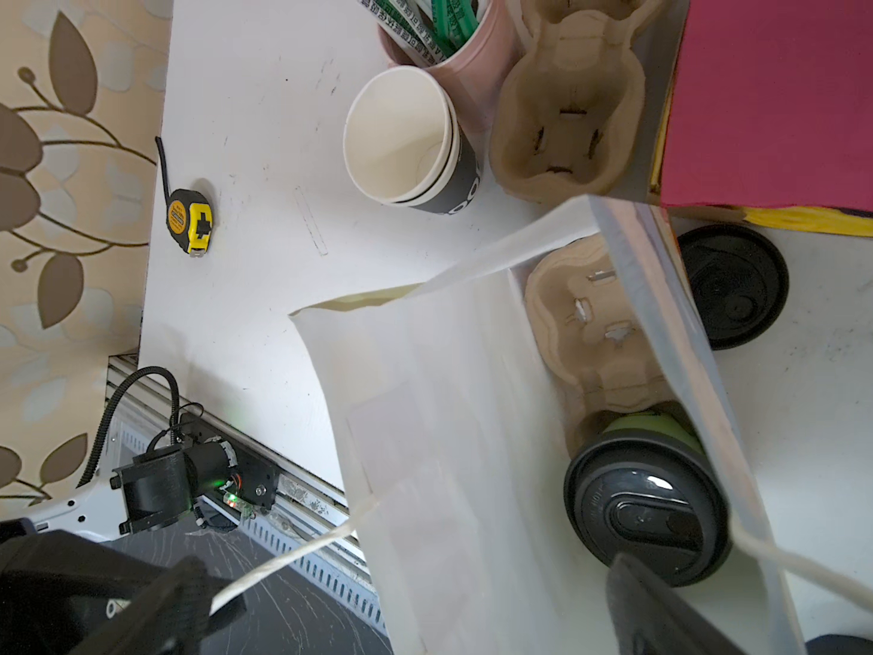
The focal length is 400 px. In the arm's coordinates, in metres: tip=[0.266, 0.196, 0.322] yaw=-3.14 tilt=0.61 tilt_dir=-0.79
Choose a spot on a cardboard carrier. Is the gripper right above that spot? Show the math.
Cardboard carrier: at (591, 335)
Going straight down, the gripper lands at: (553, 391)
Offset right in the picture: about 0.032 m
Offset up in the picture: about 0.049 m
Picture right, in the arm's axes = (cos(yaw), sin(yaw)) = (cos(-3.14), sin(-3.14)) = (-1.000, -0.002)
Picture up, in the arm's axes = (-sin(yaw), cos(yaw)) = (0.002, -1.000)
Move = offset right * picture right + offset up * picture up = 0.032 * (-1.000, -0.002) + 0.049 * (0.002, -1.000) = (-0.032, -0.049) m
Goal = tip + move = (0.266, 0.196) + (-0.032, -0.049) = (0.234, 0.147) m
Distance to move = sqrt((-0.032)^2 + (-0.049)^2) = 0.059 m
Lined up (within 0.02 m)? 0.059 >= 0.02, so no
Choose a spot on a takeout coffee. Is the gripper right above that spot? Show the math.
Takeout coffee: at (646, 503)
Going straight down, the gripper lands at: (553, 391)
Offset right in the picture: about 0.067 m
Offset up in the picture: about -0.048 m
Picture right, in the arm's axes = (cos(yaw), sin(yaw)) = (cos(-3.14), sin(-3.14)) = (-1.000, -0.002)
Picture up, in the arm's axes = (-sin(yaw), cos(yaw)) = (0.002, -1.000)
Move = offset right * picture right + offset up * picture up = 0.067 * (-1.000, -0.002) + (-0.048) * (0.002, -1.000) = (-0.067, 0.048) m
Goal = tip + move = (0.266, 0.196) + (-0.067, 0.048) = (0.199, 0.244) m
Distance to move = sqrt((-0.067)^2 + 0.048^2) = 0.082 m
Lined up (within 0.02 m)? 0.082 >= 0.02, so no
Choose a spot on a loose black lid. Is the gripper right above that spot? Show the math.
Loose black lid: at (734, 298)
Going straight down, the gripper lands at: (553, 391)
Offset right in the picture: about 0.127 m
Offset up in the picture: about 0.075 m
Picture right, in the arm's axes = (cos(yaw), sin(yaw)) = (cos(-3.14), sin(-3.14)) = (-1.000, -0.002)
Picture up, in the arm's axes = (-sin(yaw), cos(yaw)) = (0.002, -1.000)
Move = offset right * picture right + offset up * picture up = 0.127 * (-1.000, -0.002) + 0.075 * (0.002, -1.000) = (-0.127, -0.075) m
Goal = tip + move = (0.266, 0.196) + (-0.127, -0.075) = (0.139, 0.121) m
Distance to move = sqrt((-0.127)^2 + (-0.075)^2) = 0.147 m
Lined up (within 0.02 m)? 0.147 >= 0.02, so no
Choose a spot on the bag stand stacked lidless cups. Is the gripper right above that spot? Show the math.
Bag stand stacked lidless cups: at (404, 142)
Going straight down, the gripper lands at: (553, 391)
Offset right in the picture: about -0.095 m
Offset up in the picture: about 0.184 m
Picture right, in the arm's axes = (cos(yaw), sin(yaw)) = (cos(-3.14), sin(-3.14)) = (-1.000, -0.002)
Picture up, in the arm's axes = (-sin(yaw), cos(yaw)) = (0.002, -1.000)
Move = offset right * picture right + offset up * picture up = -0.095 * (-1.000, -0.002) + 0.184 * (0.002, -1.000) = (0.095, -0.184) m
Goal = tip + move = (0.266, 0.196) + (0.095, -0.184) = (0.361, 0.012) m
Distance to move = sqrt(0.095^2 + (-0.184)^2) = 0.207 m
Lined up (within 0.02 m)? 0.207 >= 0.02, so no
